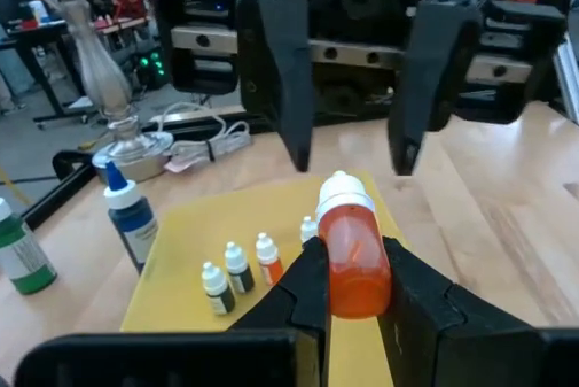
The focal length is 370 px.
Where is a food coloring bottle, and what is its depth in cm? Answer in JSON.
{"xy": [353, 249], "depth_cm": 9.3}
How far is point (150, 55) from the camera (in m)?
4.054
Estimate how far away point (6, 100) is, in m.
4.218
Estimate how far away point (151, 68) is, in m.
4.118
